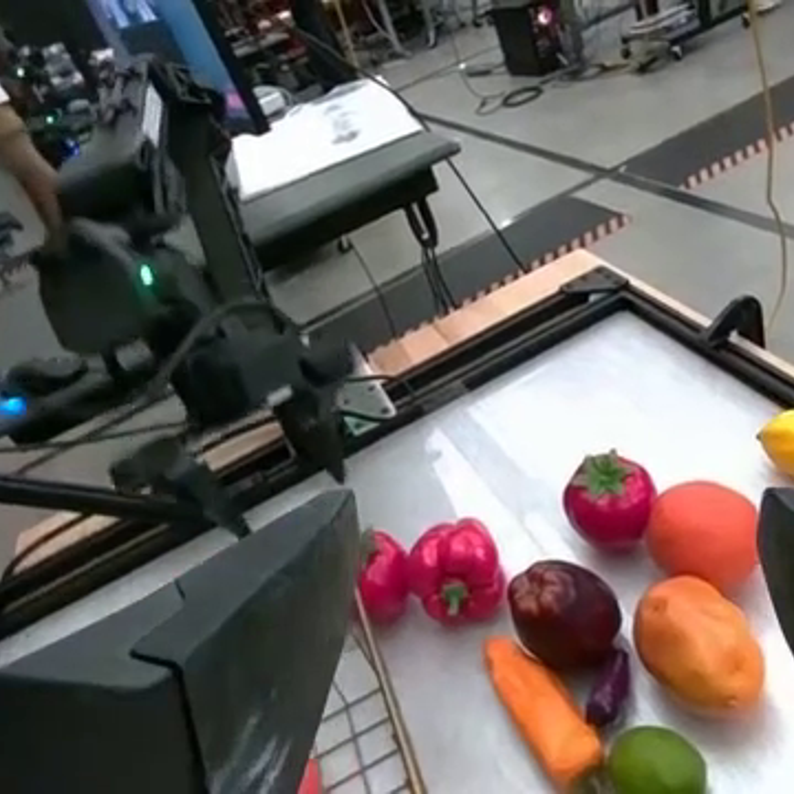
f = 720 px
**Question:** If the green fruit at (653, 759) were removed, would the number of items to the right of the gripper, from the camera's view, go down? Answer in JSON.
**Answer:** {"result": "yes"}

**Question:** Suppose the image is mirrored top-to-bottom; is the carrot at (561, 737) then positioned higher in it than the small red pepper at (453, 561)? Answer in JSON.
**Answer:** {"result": "yes"}

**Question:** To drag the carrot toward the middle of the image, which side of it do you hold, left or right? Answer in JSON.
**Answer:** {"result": "left"}

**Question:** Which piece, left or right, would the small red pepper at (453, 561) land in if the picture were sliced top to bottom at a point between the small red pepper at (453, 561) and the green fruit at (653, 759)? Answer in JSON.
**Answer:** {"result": "left"}

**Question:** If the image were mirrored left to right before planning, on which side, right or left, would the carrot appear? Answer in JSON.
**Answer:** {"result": "left"}

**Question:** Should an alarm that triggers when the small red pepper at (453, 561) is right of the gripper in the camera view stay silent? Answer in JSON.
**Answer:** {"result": "yes"}

